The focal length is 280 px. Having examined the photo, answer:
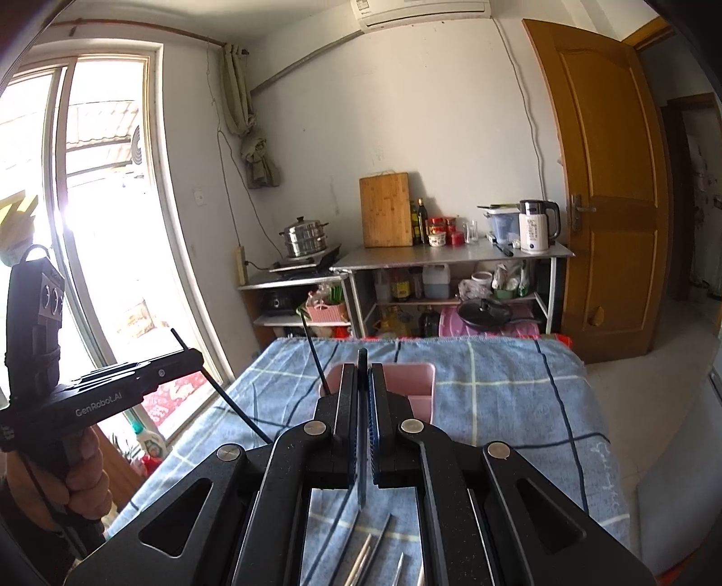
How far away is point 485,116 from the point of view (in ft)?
4.023

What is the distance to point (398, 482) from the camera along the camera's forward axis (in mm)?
67

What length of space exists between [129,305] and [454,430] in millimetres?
4356

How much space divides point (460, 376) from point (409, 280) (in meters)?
1.191

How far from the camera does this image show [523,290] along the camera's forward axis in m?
1.413

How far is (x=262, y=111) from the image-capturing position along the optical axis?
1.579m

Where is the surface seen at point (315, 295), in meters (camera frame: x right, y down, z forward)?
(-0.252, -0.038, 1.578)

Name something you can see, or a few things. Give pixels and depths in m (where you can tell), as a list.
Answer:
- black chopstick [242, 415]
- pink utensil holder [409, 379]: 0.374 m

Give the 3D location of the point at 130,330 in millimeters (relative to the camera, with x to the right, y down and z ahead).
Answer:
(-3330, 403, 3014)

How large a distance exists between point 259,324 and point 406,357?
1348 mm

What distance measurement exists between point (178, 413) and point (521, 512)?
1.891 m

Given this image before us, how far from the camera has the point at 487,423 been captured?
38.8 centimetres

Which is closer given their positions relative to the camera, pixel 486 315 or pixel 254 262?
pixel 486 315

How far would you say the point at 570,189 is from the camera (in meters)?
0.957

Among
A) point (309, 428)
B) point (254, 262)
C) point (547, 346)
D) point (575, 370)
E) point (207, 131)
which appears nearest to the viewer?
point (309, 428)

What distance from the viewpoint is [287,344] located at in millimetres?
775

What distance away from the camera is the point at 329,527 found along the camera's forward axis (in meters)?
0.275

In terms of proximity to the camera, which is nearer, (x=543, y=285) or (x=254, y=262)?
(x=543, y=285)
